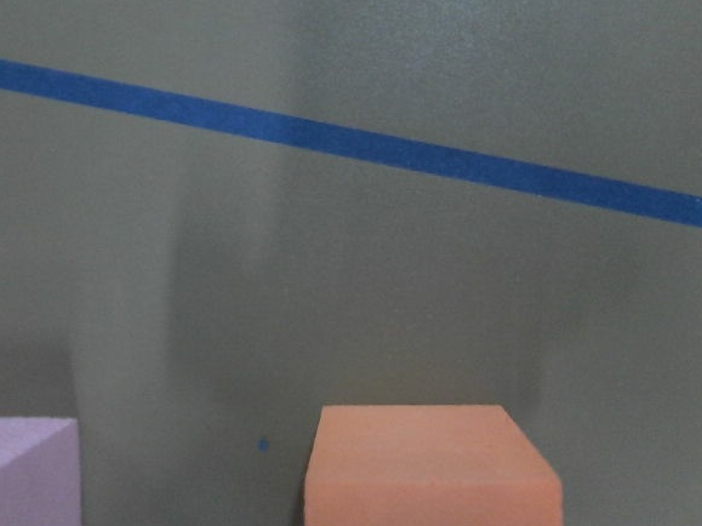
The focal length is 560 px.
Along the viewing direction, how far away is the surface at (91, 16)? 19.2 cm
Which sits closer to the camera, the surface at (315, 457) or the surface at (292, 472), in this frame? The surface at (315, 457)
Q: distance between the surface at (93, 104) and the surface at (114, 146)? 1.6 cm
